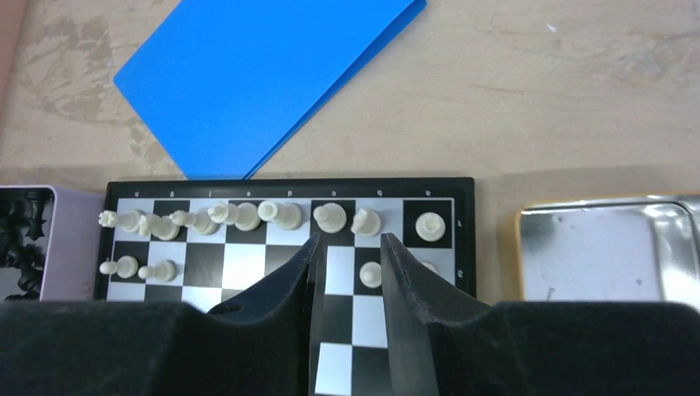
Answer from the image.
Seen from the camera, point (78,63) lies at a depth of 32.8 centimetres.
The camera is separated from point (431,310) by 7.1 centimetres.
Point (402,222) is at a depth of 23.6 centimetres.
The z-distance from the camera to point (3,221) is 30.1 centimetres.
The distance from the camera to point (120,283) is 26.8 centimetres.
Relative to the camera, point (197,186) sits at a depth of 26.7 centimetres.
